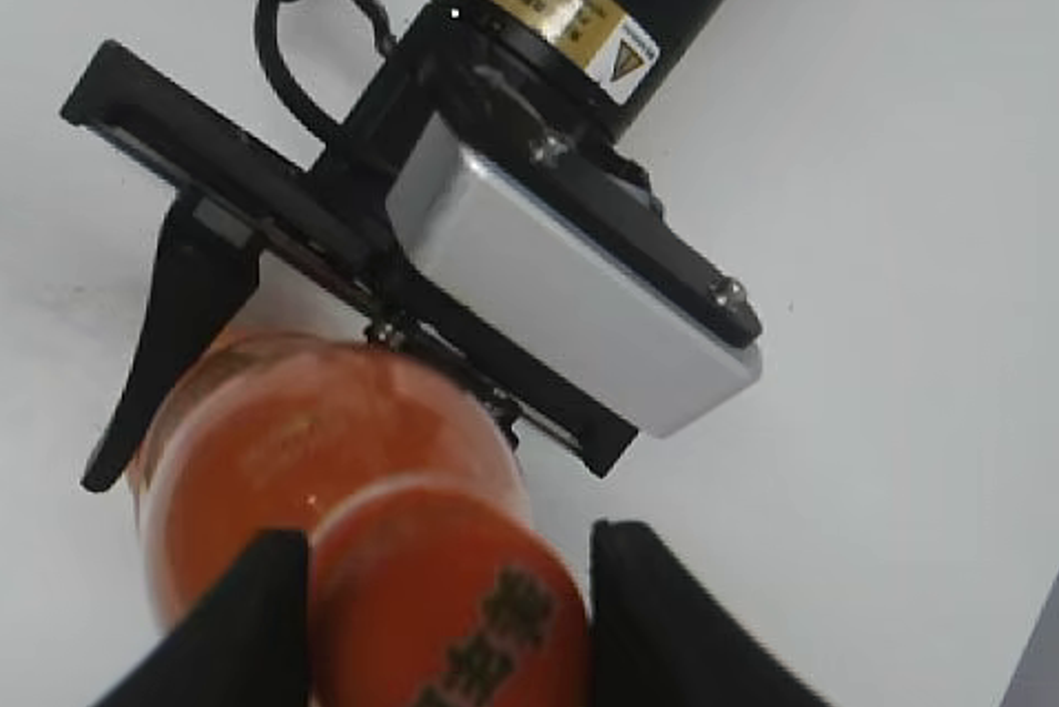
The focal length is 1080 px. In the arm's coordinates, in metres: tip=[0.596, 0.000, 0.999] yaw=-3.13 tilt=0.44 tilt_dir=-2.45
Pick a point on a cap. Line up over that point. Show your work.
Cap: at (457, 670)
Spot straight below the gripper: (452, 614)
Offset right in the picture ≈ -0.004 m
Offset up in the picture ≈ -0.001 m
Picture right, in the arm's axes = (cos(yaw), sin(yaw)) = (cos(-3.13), sin(-3.13)) = (-1.000, -0.012)
Picture up, in the arm's axes = (-sin(yaw), cos(yaw)) = (0.012, -1.000)
Move = offset right × picture right + offset up × picture up = -0.004 × (-1.000, -0.012) + (-0.001) × (0.012, -1.000) = (0.004, 0.001) m
New position = tip + move = (0.596, 0.000) + (0.004, 0.001) = (0.600, 0.001) m
Distance to move = √(0.004² + 0.001²) = 0.004 m
Lined up before moving (within 0.02 m)? 0.004 < 0.02, so yes
